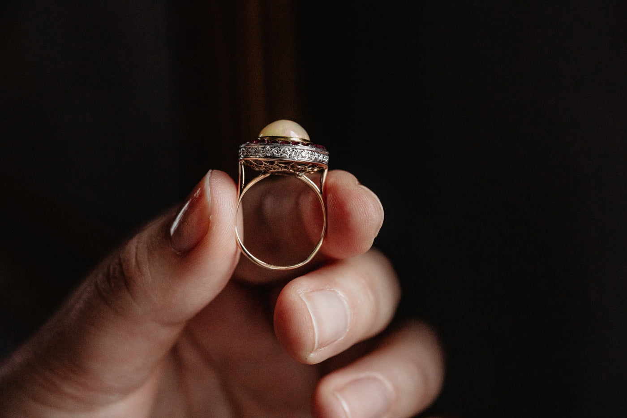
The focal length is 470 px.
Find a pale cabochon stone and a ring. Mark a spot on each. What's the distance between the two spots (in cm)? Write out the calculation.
Pale cabochon stone: pixel (285, 130), depth ≈ 9.2 cm
Ring: pixel (284, 161), depth ≈ 9.0 cm
Gap across the image ≈ 0.6 cm
Depth gap = 9.2 - 9.0 = 0.2 cm
Total distance = √(gap across the image² + depth gap²) = √(0.6² + 0.2²) = 0.6 cm
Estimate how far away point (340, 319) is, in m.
0.10
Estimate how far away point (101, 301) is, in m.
0.09
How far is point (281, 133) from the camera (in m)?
0.09
